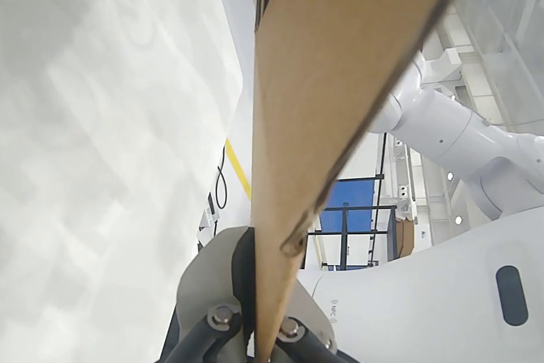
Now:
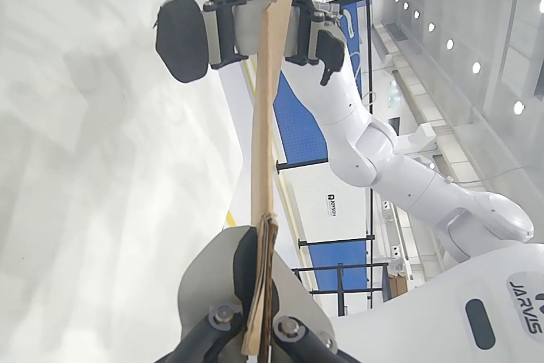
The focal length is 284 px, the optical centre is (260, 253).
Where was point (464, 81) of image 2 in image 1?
[499, 1]
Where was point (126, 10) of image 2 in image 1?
out of view
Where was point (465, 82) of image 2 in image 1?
[499, 3]
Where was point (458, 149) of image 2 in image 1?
[484, 80]
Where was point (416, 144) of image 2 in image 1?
[439, 73]
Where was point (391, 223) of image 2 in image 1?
[401, 162]
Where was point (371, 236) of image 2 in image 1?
[380, 176]
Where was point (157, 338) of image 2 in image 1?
[137, 303]
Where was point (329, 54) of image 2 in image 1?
out of view
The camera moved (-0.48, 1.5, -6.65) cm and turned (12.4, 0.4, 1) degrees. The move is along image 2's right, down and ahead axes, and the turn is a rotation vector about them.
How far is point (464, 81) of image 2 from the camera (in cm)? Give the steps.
In image 1: (499, 1)
Lens distortion: too large to triangulate
Depth ≈ 483.7 cm
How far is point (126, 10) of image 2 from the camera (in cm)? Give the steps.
In image 1: out of view, so can't triangulate
Depth ≈ 32.5 cm
